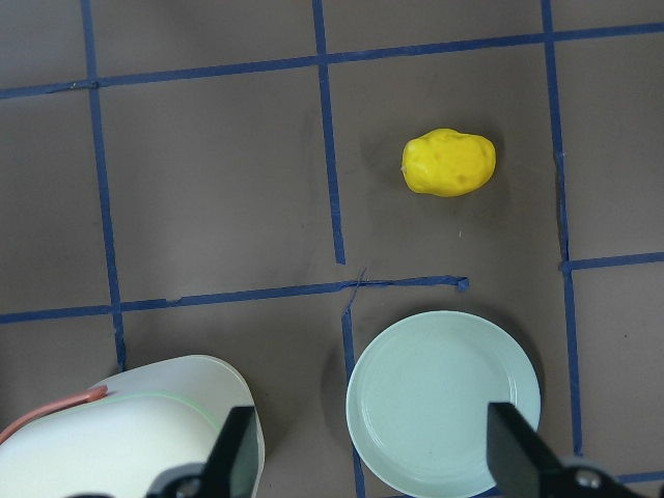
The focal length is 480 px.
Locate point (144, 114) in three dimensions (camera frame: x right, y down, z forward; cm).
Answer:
(-20.0, -14.2, 51.0)

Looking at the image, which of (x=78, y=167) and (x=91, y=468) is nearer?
(x=91, y=468)

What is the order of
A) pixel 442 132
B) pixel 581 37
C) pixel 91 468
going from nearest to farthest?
pixel 91 468
pixel 442 132
pixel 581 37

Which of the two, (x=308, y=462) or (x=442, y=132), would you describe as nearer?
(x=442, y=132)

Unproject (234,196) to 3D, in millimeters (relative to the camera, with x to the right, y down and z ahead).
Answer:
(-105, -56, 513)

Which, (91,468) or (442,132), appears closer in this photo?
(91,468)

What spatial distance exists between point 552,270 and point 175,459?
404 mm

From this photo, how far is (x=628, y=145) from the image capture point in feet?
1.66

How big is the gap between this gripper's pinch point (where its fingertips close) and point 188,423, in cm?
23.5

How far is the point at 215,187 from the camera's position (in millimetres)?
513

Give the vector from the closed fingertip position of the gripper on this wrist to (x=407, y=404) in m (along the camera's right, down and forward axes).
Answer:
(0.066, 0.107, 0.352)

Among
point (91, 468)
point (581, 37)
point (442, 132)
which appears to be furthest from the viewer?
point (581, 37)

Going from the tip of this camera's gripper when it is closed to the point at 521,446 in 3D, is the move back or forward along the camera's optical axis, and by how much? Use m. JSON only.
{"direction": "back", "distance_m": 0.039}

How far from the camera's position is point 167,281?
519 mm

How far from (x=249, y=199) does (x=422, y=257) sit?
0.638 ft

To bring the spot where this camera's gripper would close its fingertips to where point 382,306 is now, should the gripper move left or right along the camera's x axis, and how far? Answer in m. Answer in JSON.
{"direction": "right", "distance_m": 0.040}

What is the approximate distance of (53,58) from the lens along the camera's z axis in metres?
0.51

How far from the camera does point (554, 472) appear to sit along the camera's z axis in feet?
0.35

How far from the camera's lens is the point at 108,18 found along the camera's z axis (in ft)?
1.66

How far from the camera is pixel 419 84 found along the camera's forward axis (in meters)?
0.50

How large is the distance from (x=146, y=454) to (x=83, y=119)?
0.36 metres

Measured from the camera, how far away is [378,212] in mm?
512

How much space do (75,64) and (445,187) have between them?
0.41 metres

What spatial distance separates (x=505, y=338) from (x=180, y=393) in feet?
1.06

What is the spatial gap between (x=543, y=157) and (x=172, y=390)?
0.42m

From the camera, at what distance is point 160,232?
20.33 inches

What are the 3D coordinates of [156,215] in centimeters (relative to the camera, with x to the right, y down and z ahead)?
(-19.0, -3.6, 51.5)
